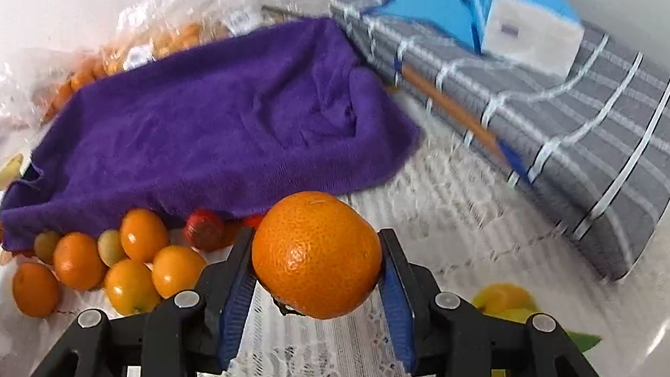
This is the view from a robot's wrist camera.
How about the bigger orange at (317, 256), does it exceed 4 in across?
No.
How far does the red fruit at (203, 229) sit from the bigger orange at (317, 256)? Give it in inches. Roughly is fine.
Roughly 4 in.
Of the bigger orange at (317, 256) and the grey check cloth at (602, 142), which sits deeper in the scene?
The grey check cloth.
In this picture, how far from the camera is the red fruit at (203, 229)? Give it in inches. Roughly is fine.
Roughly 7 in.
